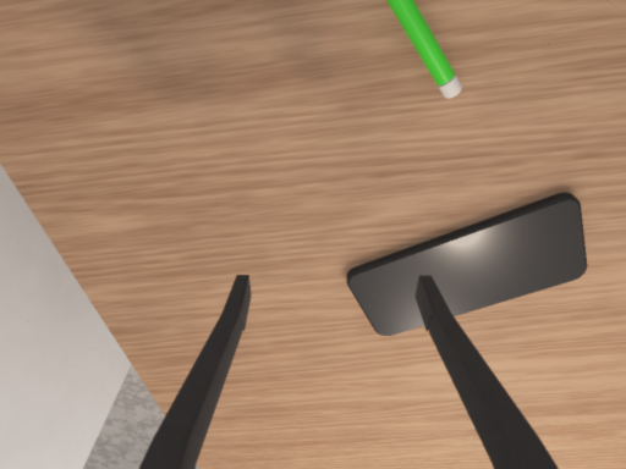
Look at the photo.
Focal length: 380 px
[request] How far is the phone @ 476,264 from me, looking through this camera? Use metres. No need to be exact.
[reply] 0.27 m
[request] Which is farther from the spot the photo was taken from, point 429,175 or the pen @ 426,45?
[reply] point 429,175
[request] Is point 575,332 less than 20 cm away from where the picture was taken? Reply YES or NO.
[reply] NO
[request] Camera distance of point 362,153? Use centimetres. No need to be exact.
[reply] 23 cm
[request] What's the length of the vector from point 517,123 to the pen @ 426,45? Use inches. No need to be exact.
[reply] 3 in
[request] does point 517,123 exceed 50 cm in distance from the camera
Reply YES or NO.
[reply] NO
